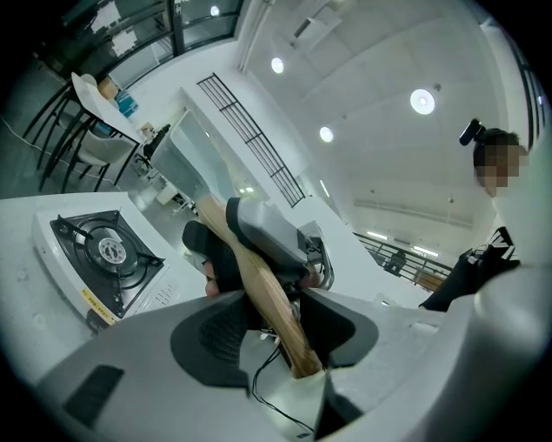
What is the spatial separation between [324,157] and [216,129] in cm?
436.6

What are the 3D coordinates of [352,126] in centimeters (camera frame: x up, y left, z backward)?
(324.1, -261.2, -358.1)

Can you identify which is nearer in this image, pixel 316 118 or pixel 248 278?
pixel 248 278

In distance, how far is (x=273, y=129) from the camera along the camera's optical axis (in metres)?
4.48

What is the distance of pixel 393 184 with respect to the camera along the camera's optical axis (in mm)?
3921

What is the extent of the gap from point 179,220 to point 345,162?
595.4cm

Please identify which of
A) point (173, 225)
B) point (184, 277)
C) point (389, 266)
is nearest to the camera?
point (184, 277)

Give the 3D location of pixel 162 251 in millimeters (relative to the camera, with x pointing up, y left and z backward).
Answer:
(-136, 504, -472)

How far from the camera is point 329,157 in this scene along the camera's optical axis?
5020 mm

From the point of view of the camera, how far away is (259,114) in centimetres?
416.0

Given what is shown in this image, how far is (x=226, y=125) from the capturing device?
3.79 meters

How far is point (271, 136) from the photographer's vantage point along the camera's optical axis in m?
4.50

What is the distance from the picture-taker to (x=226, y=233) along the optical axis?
0.09 m

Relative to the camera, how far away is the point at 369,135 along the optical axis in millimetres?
3418

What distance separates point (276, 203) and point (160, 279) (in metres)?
4.77

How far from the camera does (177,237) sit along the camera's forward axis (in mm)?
1994

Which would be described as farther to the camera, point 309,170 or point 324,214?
point 309,170

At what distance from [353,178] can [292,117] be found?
141.22 inches

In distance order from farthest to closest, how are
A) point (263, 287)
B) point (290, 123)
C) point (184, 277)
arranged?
point (290, 123) > point (184, 277) > point (263, 287)

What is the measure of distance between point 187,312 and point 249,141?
515.1 centimetres

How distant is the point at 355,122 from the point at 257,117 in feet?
11.39

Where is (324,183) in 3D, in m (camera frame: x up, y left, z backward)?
(1.798, -2.302, -5.908)

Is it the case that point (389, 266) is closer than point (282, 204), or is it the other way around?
point (389, 266)
